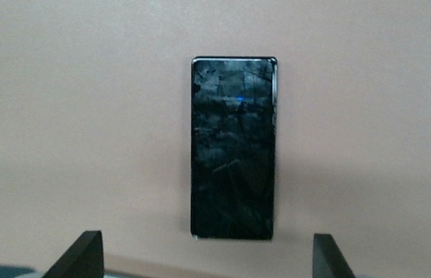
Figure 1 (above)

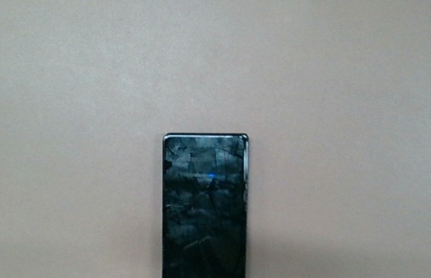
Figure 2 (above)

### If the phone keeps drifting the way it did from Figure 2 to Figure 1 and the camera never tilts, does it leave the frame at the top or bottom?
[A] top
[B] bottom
A

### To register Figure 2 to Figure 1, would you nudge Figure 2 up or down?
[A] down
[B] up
B

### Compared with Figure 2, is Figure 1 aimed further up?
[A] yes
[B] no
B

